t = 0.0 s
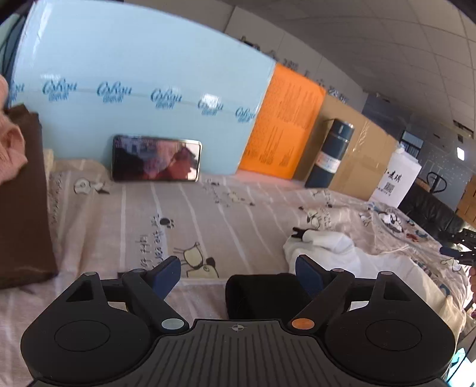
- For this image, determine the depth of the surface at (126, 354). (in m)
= 0.043
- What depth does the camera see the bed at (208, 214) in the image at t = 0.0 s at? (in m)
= 0.300
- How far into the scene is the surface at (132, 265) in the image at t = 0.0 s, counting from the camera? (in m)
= 0.184
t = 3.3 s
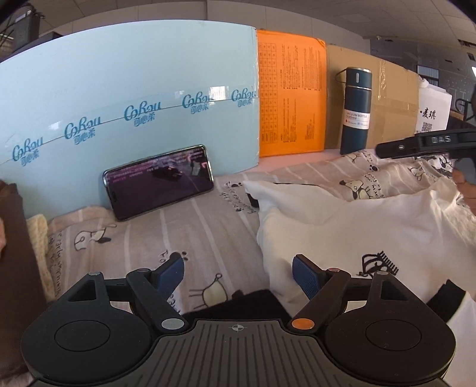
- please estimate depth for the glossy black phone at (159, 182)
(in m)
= 0.301
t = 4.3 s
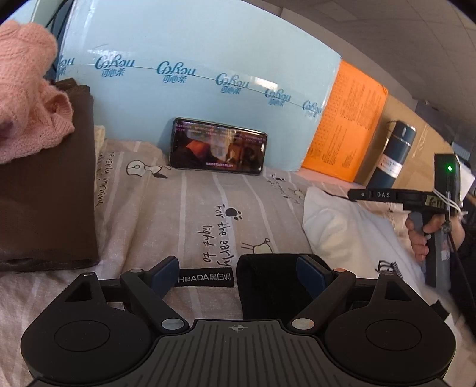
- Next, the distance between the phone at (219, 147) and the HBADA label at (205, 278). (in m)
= 0.224
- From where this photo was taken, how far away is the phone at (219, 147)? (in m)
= 0.329
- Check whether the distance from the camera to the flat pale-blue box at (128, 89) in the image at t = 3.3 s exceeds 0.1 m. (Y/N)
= Y.
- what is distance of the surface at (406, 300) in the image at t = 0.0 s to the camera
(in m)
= 0.065
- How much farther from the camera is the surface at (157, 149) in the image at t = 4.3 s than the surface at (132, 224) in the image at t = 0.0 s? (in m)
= 0.067
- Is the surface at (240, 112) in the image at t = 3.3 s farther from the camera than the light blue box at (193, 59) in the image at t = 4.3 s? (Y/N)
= Y.
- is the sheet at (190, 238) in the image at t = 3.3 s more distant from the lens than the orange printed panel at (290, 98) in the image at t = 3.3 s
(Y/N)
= N.
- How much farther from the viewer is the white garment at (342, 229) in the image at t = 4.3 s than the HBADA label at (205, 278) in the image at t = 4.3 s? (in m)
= 0.076
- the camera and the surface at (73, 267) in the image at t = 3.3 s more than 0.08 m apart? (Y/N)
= Y.
